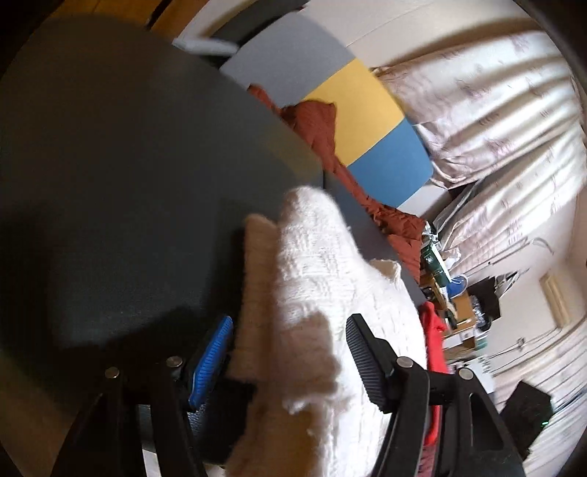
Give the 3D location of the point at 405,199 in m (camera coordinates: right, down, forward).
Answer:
(0.648, -0.303, 1.105)

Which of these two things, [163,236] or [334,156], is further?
[334,156]

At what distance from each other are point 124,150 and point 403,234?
27.59 inches

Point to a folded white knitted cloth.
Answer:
[319, 257]

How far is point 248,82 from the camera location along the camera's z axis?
0.73m

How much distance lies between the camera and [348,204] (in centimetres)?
47.1

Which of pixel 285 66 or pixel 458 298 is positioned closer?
pixel 285 66

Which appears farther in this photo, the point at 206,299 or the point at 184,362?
the point at 206,299

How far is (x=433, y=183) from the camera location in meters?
1.21

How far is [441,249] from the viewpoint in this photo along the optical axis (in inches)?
55.14

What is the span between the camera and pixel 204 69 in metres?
0.28

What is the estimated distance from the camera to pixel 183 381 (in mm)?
66

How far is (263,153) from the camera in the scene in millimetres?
298

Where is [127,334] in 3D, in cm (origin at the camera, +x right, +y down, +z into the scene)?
(-9.7, 4.8, 10.4)

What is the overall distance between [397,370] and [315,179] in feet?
1.25

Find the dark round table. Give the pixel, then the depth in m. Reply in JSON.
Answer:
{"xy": [128, 165], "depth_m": 0.141}

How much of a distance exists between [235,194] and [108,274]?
147 mm

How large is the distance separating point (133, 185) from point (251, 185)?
0.443 feet

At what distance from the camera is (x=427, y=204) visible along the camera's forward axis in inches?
55.23
